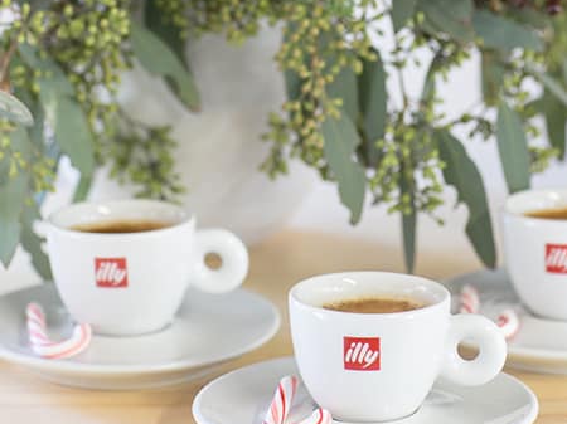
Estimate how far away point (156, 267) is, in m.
1.048
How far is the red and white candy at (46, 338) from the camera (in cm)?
103.5
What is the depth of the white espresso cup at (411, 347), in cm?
94.8
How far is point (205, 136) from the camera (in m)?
1.195
